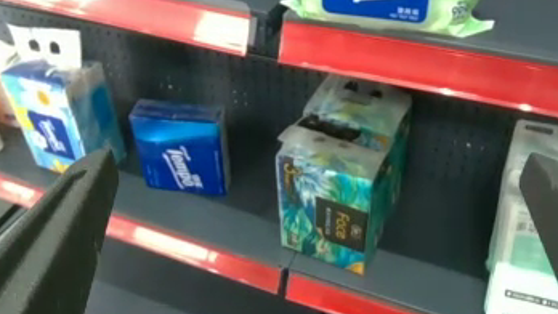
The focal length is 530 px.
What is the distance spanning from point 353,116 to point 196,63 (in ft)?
1.204

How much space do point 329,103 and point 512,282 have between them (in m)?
0.335

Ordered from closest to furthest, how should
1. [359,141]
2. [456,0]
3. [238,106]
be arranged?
[456,0], [359,141], [238,106]

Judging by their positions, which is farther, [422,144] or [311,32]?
[422,144]

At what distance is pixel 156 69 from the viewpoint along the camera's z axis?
3.296 ft

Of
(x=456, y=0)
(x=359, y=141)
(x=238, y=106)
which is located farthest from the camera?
(x=238, y=106)

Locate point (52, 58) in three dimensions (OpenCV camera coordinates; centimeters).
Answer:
(-35.0, -15.1, 83.0)

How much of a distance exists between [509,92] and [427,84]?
6.8 cm

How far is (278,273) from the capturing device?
2.494 ft

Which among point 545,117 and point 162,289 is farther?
point 162,289

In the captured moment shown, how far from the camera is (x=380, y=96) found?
0.746 metres

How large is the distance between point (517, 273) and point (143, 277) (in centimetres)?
80.2

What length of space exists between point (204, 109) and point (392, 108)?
0.281 meters

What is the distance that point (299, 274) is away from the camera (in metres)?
0.749

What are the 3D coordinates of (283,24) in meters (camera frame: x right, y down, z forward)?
(0.004, -0.129, 0.530)

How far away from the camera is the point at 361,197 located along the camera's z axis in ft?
2.143

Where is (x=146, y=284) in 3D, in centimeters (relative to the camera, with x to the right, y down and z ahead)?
(-29.3, 28.4, 116.1)

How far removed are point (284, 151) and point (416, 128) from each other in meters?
0.287

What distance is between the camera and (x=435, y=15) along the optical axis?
1.513 ft

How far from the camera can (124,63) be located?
1.031 m

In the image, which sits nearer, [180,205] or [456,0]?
[456,0]

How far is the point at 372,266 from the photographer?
0.759 m

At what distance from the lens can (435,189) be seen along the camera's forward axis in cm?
88.0
